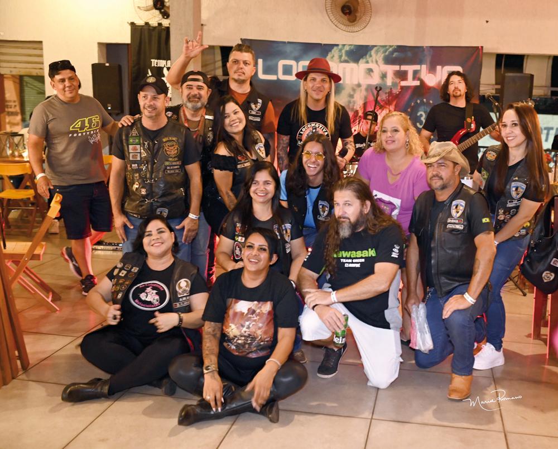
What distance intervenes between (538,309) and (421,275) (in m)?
1.01

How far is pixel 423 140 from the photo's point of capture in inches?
219

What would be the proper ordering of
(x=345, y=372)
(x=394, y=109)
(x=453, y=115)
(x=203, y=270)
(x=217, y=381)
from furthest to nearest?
(x=394, y=109) > (x=453, y=115) > (x=203, y=270) > (x=345, y=372) > (x=217, y=381)

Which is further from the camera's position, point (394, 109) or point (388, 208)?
point (394, 109)

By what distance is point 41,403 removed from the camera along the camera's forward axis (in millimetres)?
3193

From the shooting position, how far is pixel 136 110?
8844 mm

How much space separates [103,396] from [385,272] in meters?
1.69

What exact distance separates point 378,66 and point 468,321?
574cm

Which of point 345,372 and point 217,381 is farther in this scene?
point 345,372

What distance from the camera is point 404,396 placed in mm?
3346

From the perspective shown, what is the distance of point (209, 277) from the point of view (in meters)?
4.93

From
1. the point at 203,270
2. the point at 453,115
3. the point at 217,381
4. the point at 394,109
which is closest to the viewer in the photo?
the point at 217,381

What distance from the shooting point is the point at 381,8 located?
8.74 metres

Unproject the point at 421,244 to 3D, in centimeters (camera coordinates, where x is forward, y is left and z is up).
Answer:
(368, -88, -12)

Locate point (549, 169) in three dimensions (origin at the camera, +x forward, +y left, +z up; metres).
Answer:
(6.32, -2.86, 0.58)

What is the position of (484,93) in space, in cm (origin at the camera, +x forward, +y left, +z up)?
(898, -308, 196)

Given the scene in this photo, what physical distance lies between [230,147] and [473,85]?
520cm

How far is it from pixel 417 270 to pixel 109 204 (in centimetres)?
280

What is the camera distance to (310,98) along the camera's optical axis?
15.1 feet

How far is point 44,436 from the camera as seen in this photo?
2869 mm

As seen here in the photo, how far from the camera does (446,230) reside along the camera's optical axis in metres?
3.45

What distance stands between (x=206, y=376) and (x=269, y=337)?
0.41 meters

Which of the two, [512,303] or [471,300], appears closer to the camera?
[471,300]
